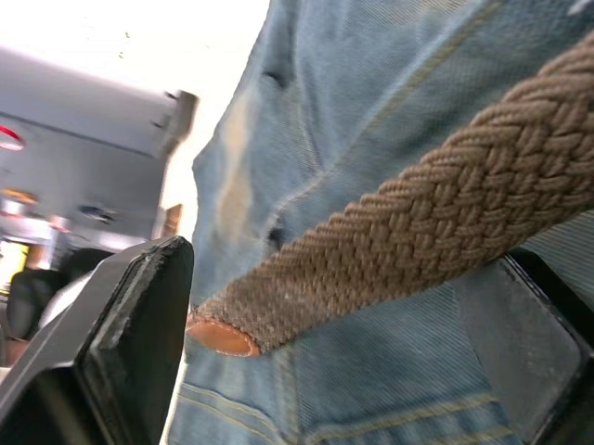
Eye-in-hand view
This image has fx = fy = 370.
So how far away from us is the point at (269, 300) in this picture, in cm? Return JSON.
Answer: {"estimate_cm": 12.4}
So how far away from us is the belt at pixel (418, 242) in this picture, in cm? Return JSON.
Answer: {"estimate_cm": 7.9}
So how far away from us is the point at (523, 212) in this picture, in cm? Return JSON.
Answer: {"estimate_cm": 7.0}
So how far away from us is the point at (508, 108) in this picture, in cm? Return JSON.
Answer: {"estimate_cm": 6.5}
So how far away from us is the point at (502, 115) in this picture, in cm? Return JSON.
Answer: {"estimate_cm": 6.5}
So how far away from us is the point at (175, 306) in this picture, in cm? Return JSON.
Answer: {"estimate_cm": 8.3}
